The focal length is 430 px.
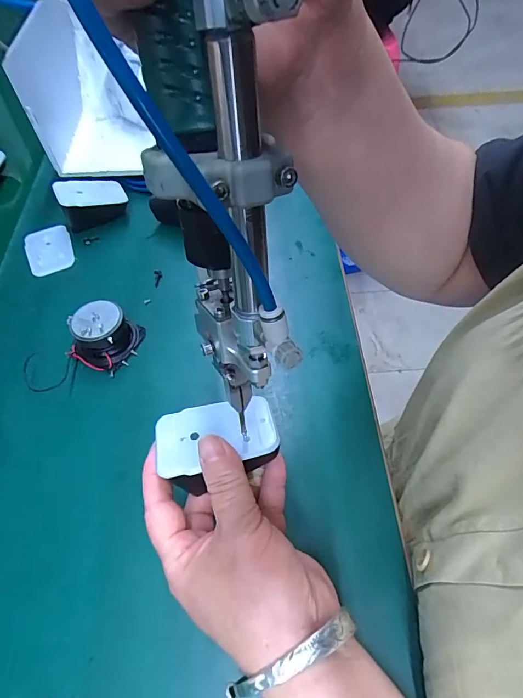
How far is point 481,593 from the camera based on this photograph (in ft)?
0.633

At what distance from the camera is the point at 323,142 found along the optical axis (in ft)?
0.604

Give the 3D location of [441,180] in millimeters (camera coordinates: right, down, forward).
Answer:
(100, -93, 236)

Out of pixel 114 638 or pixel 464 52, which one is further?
pixel 464 52

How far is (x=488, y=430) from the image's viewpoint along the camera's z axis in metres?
0.218

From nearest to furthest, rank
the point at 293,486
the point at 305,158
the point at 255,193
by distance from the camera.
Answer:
the point at 255,193
the point at 305,158
the point at 293,486

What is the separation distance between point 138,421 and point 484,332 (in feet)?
0.838

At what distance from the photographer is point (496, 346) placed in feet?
0.742

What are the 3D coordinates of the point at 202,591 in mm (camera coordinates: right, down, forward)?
(-27, 110, 194)

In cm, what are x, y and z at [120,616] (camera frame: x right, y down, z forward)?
(-8.8, 16.6, 26.5)

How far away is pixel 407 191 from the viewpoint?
22.1 centimetres

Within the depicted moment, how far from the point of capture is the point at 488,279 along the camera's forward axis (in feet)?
0.836

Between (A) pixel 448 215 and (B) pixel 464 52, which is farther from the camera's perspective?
(B) pixel 464 52

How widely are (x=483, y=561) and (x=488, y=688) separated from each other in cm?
5.1

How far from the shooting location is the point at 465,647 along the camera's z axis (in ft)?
0.598

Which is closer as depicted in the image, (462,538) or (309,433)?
(462,538)

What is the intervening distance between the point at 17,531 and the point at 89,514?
0.049m

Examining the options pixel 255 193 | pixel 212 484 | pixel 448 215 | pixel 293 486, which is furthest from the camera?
pixel 293 486

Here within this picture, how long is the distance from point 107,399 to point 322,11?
30.1 cm

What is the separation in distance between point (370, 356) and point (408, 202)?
102.9 cm

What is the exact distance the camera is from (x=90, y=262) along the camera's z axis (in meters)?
0.448

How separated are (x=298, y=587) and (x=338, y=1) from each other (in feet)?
0.741

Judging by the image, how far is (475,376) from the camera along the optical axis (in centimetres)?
23.6
